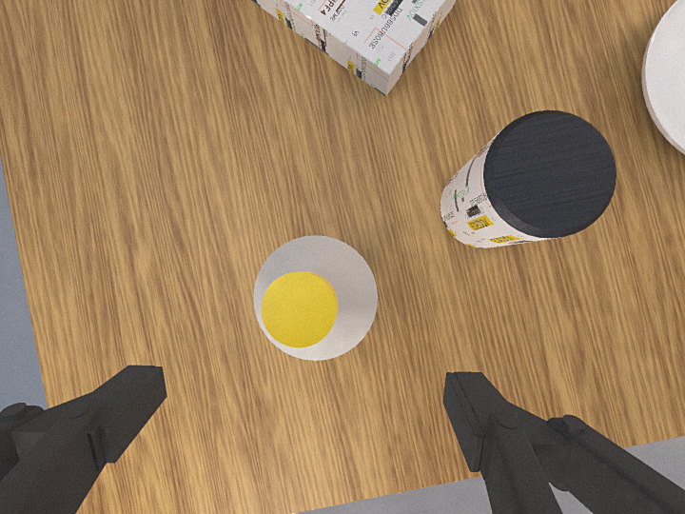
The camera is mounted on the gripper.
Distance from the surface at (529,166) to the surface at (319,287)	14.2 centimeters
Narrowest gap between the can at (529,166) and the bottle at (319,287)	7.9 centimeters
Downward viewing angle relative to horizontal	87 degrees
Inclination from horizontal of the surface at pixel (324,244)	58 degrees
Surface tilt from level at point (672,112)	0 degrees
